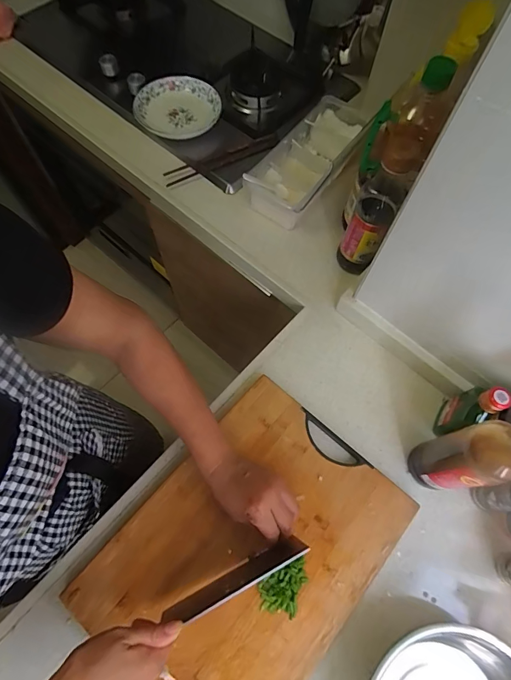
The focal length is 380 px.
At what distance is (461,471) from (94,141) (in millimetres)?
899

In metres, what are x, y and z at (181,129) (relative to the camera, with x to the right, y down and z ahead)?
(-0.156, -0.445, 0.807)

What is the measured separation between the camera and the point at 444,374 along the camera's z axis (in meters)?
0.57

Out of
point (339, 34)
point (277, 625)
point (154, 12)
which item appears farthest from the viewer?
point (154, 12)

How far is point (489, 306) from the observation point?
0.58m

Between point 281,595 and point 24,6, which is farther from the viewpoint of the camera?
point 24,6

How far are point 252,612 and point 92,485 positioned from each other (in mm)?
251

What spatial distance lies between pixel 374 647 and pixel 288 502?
0.729 ft

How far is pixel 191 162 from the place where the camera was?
78.5 cm

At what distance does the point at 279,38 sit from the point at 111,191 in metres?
0.58

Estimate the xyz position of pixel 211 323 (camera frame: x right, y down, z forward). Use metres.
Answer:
(-0.134, -0.050, 1.178)

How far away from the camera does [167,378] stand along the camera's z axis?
46.1 cm

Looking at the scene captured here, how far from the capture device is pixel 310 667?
0.44 metres

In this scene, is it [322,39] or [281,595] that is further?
[322,39]

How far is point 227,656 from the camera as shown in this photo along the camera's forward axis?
444 mm

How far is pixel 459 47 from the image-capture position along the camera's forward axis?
54.5cm

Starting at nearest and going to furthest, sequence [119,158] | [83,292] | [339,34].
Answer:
[83,292] < [119,158] < [339,34]

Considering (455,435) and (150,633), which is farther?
(455,435)

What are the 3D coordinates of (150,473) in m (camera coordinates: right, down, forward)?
(-0.147, 0.187, 0.534)

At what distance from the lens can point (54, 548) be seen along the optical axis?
1.450ft

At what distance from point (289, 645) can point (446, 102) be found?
0.70m

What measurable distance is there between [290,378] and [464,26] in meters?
0.56

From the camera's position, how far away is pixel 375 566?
48.6cm
